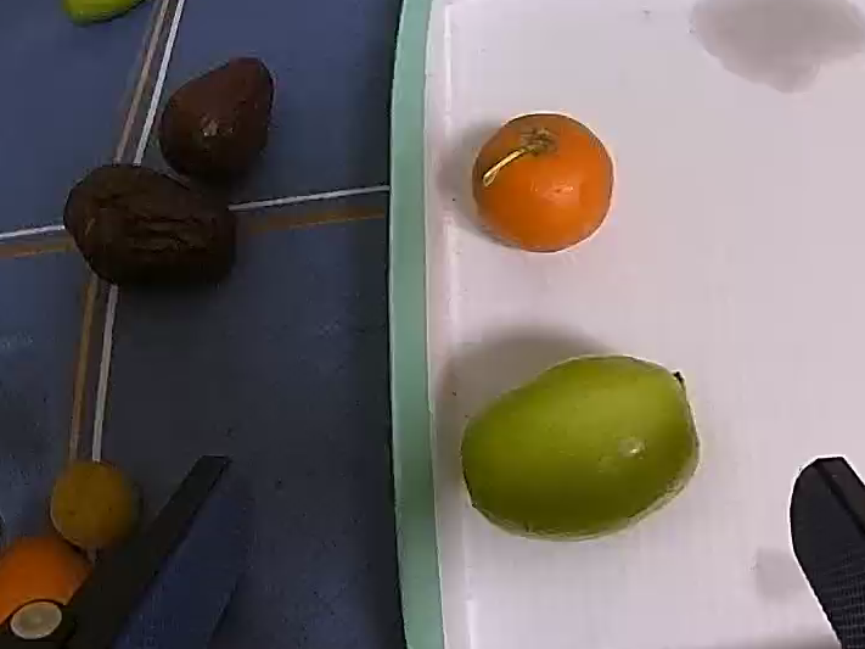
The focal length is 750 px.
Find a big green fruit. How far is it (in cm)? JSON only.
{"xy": [578, 451], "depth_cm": 14.4}
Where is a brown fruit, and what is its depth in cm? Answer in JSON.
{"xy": [139, 225], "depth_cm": 19.7}
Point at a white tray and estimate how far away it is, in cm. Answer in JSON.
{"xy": [814, 83], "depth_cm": 21.0}
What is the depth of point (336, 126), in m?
0.230
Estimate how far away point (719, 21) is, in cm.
22.4
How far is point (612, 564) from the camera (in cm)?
16.5
